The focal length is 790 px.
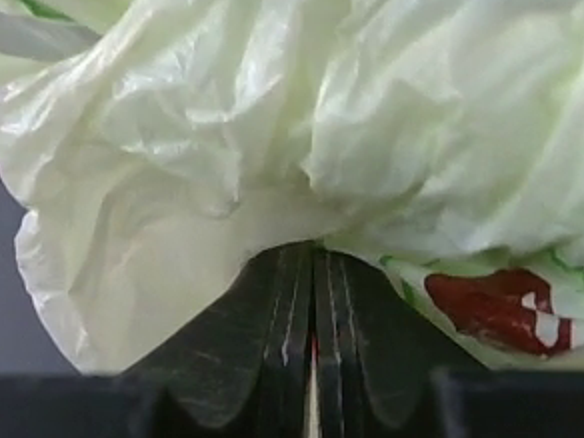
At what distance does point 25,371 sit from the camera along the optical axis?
673 millimetres

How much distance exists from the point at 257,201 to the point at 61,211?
0.028 m

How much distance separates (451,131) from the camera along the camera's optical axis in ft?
0.281

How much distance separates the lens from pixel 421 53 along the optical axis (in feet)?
0.275

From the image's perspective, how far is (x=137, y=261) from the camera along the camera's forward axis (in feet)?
0.381

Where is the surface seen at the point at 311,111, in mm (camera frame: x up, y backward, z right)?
(12, -87, 2)

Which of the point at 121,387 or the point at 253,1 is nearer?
the point at 121,387

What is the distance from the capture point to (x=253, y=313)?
10.0 cm

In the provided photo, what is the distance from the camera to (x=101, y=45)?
0.096 m

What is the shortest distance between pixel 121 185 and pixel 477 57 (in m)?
0.053

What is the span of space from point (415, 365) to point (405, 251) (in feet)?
0.071

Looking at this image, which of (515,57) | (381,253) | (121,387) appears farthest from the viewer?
(381,253)

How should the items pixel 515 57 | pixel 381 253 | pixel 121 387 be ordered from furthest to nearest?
pixel 381 253
pixel 515 57
pixel 121 387

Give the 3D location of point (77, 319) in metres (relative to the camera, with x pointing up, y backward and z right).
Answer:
(-0.014, -0.117, -0.031)

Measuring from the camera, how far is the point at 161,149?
0.097 m

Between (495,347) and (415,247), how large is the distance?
0.055 feet

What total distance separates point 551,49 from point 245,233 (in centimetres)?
4.9

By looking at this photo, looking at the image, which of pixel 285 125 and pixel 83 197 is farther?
pixel 83 197

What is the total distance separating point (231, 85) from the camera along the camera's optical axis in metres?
0.090

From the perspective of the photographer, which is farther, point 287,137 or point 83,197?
point 83,197

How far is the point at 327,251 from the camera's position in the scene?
118 millimetres

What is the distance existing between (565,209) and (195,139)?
43mm

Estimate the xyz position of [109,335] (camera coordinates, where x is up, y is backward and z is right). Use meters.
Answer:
(-0.017, -0.117, -0.026)
